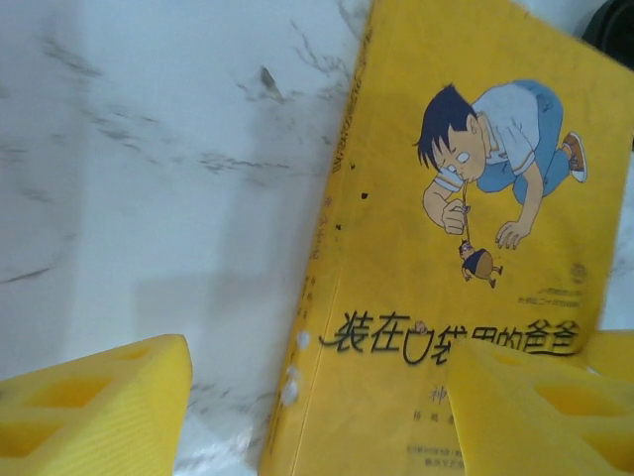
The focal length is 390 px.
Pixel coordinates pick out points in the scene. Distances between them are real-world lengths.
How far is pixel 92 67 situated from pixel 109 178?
0.03 metres

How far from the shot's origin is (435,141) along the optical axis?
0.15 metres

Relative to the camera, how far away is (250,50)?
0.13 metres

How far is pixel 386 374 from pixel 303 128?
0.313 ft

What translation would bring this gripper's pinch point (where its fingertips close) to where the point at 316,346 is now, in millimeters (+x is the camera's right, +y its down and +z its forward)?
(-1, 8, 38)

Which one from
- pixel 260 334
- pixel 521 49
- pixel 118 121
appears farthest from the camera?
pixel 521 49

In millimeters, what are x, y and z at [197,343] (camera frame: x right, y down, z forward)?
(-38, 35, 126)

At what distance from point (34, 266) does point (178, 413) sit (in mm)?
58

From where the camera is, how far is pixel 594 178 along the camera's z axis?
18.3cm

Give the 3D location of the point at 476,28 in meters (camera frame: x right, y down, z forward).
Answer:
(0.068, -0.088, 0.162)

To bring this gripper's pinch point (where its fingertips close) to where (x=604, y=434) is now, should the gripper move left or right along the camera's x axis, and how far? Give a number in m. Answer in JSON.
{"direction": "right", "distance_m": 0.042}

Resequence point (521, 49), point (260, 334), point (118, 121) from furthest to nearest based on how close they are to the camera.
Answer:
point (521, 49), point (260, 334), point (118, 121)

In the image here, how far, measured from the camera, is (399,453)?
145mm

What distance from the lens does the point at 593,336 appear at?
171 mm

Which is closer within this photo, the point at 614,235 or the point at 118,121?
the point at 118,121

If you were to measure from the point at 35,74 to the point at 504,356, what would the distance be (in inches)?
5.40

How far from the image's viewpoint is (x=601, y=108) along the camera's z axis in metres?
0.19

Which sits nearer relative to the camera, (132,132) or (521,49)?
(132,132)

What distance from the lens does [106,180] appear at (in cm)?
11.3

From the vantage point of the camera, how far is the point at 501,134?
0.17m

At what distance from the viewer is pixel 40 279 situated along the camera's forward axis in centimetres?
10.6

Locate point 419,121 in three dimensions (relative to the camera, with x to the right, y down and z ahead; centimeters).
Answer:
(4.0, -4.5, 15.0)

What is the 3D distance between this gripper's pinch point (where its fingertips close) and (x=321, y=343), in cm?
3.9

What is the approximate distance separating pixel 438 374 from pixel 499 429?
0.09m

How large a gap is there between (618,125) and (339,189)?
155 millimetres

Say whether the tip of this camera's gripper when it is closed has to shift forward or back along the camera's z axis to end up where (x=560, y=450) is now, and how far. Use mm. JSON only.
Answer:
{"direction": "back", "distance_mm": 42}

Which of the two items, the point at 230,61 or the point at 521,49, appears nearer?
the point at 230,61
